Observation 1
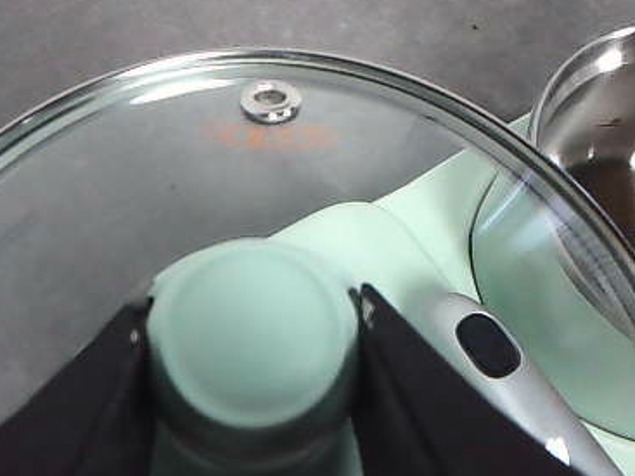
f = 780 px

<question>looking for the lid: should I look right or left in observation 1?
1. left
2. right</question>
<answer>1.</answer>
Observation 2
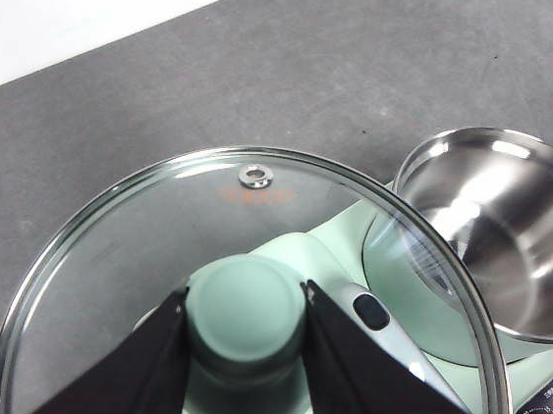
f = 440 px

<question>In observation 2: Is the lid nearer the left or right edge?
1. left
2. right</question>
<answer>1.</answer>
